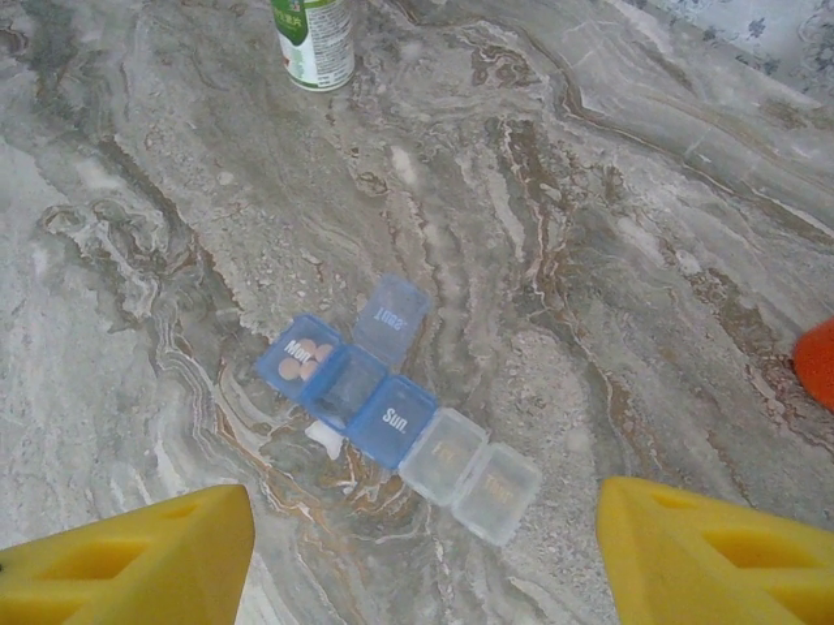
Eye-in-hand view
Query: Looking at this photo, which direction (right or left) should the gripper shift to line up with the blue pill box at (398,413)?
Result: left
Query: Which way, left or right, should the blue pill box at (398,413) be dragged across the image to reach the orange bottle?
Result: right
